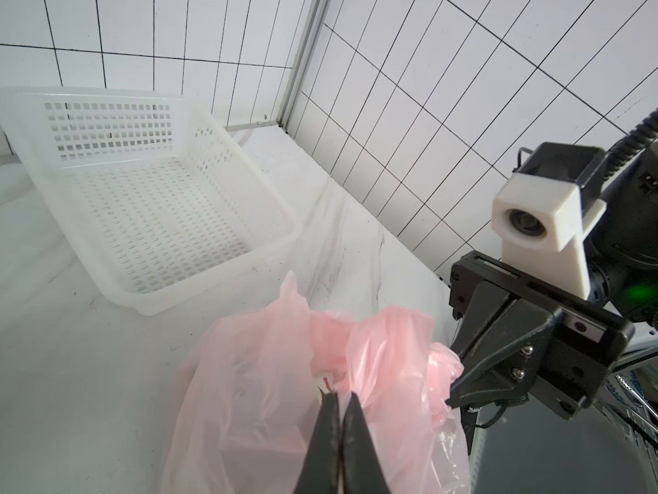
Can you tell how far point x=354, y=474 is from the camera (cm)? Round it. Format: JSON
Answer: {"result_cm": 6}
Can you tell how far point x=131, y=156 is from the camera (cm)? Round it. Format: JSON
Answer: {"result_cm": 49}
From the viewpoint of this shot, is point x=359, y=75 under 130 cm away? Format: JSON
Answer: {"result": true}
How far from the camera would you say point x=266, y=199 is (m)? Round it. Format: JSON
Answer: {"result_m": 0.46}
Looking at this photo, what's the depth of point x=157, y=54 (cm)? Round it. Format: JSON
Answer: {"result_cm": 49}
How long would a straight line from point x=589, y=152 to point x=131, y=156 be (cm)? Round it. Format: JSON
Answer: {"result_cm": 60}
